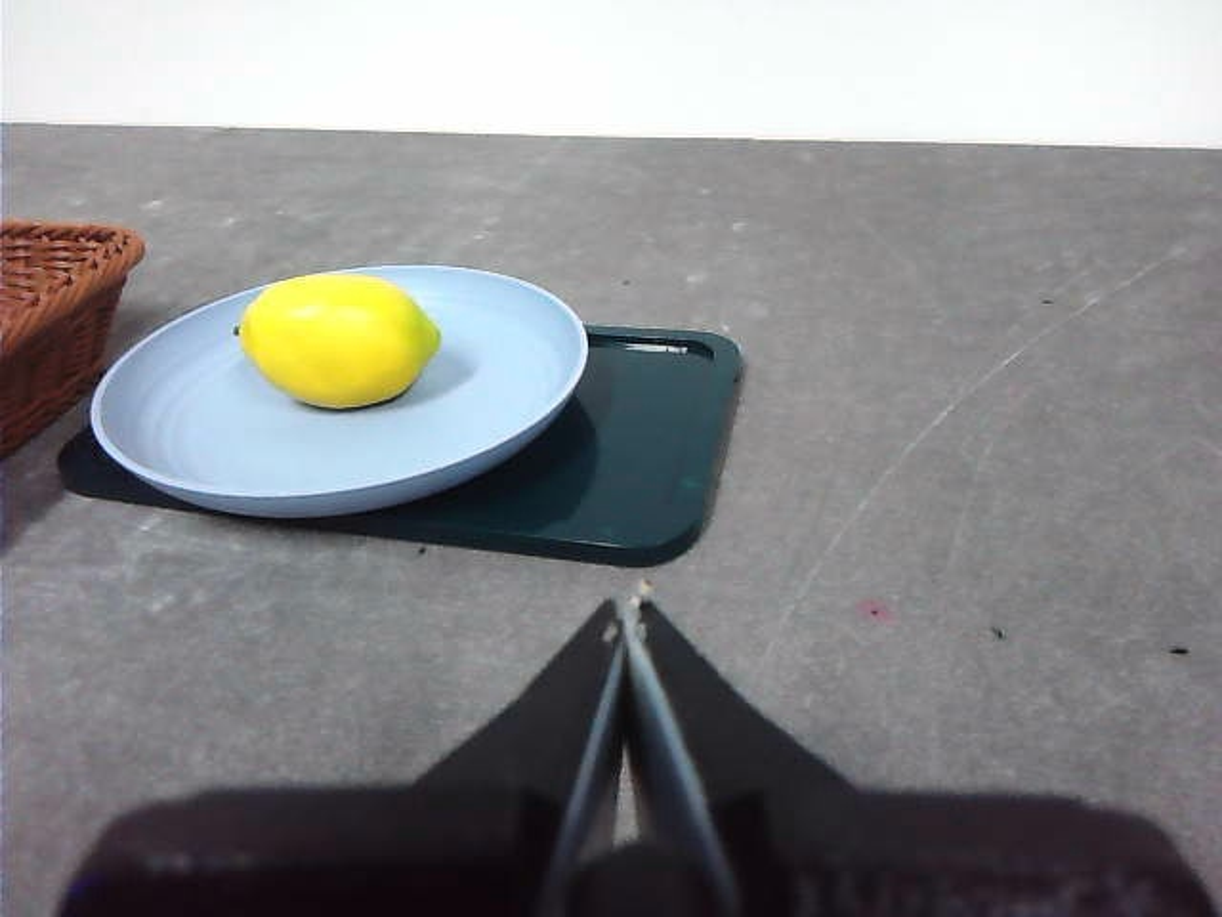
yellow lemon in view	yes
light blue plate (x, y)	x=518, y=373
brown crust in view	no
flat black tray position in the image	x=640, y=461
